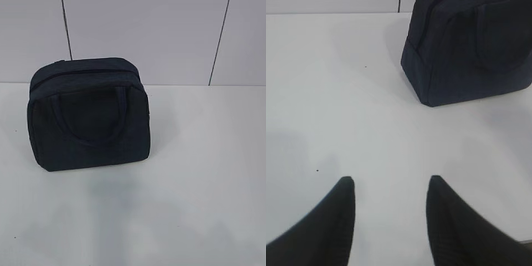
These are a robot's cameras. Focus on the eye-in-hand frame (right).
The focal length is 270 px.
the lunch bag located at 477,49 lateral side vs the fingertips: Right.
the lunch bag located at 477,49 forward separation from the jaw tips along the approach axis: 0.274 m.
